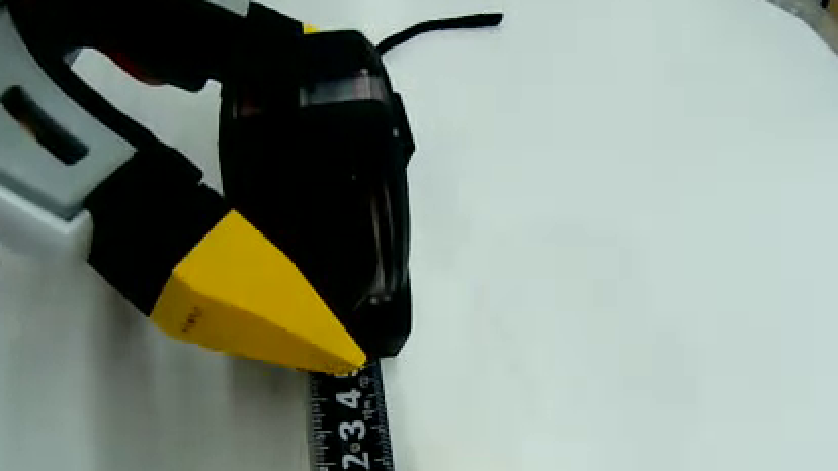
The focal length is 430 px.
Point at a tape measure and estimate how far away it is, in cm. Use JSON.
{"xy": [353, 465], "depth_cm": 11.4}
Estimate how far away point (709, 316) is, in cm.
14.1
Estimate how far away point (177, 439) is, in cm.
13.7
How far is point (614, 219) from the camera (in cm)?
16.3
